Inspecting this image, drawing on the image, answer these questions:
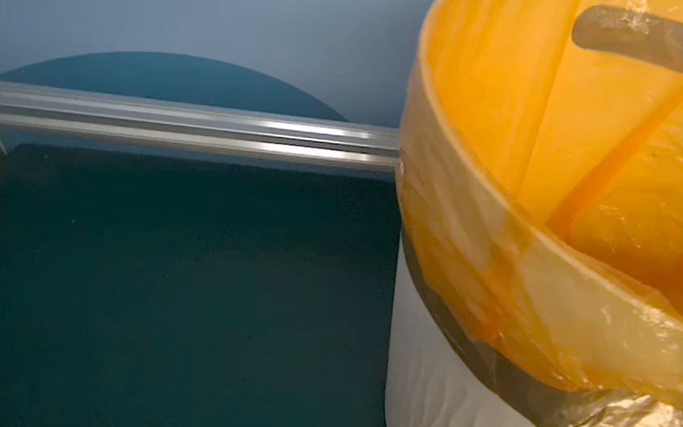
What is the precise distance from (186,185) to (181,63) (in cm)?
11.4

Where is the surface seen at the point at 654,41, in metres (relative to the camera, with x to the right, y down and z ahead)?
(0.191, -0.096, 0.309)

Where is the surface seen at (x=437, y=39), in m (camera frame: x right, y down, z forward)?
(0.046, -0.073, 0.248)

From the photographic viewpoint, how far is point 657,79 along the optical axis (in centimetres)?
32.4

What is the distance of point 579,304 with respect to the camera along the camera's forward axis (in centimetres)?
15.4

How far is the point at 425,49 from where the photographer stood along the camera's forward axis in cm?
22.0

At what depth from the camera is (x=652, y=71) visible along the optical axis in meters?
0.322

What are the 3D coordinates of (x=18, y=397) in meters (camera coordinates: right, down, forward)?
(-0.231, 0.127, 0.426)

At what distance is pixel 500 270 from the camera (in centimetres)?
17.4

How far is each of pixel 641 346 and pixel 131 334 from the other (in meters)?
0.409

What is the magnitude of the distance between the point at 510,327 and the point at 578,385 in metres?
0.028

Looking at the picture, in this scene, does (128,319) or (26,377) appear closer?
(26,377)

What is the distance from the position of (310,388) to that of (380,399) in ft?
0.187

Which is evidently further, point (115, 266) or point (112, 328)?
point (115, 266)

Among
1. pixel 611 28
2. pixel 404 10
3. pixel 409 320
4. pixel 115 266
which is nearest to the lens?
pixel 409 320

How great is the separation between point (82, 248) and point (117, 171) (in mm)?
91

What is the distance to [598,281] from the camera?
14.8 centimetres

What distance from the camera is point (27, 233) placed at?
520 millimetres

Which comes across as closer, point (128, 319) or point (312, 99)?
point (128, 319)

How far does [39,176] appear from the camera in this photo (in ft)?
1.847

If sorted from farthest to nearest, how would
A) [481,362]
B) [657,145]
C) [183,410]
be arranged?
[183,410], [657,145], [481,362]

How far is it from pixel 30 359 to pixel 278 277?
19.5 centimetres

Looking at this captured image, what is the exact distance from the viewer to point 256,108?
0.539 m
